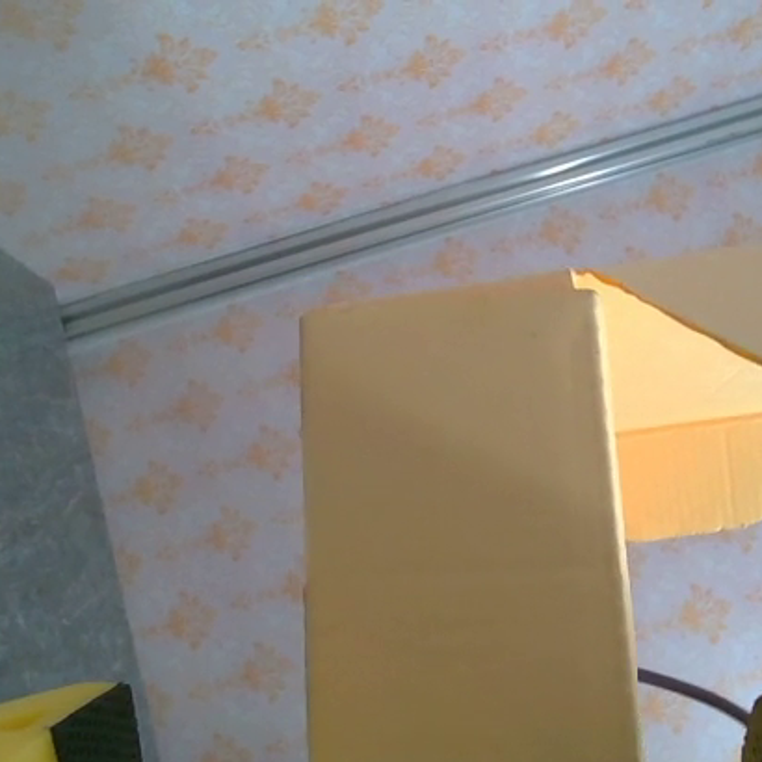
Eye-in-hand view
[INFO] horizontal and vertical TCP correction for the paper box located at (504, 428): right 0.008 m, then up 0.033 m
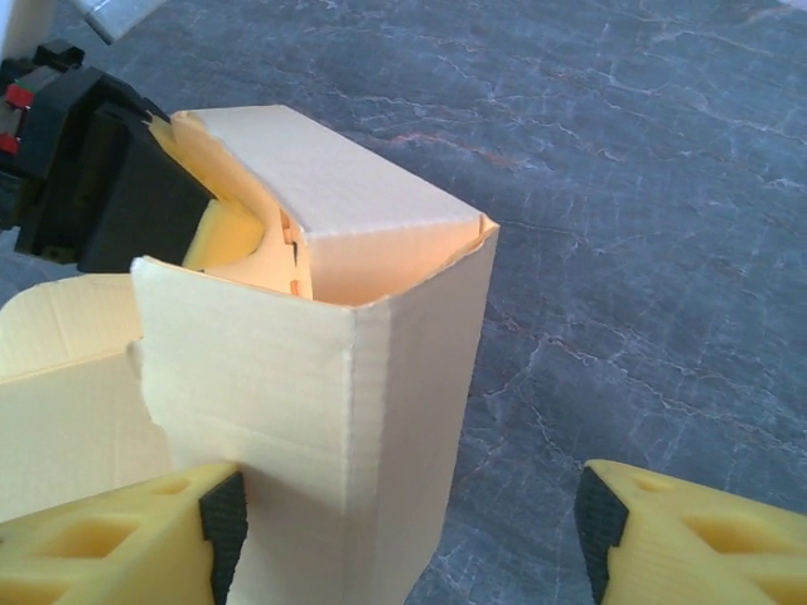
[INFO] horizontal and vertical TCP correction for the cardboard located at (309, 364): left 0.016 m, then up 0.028 m
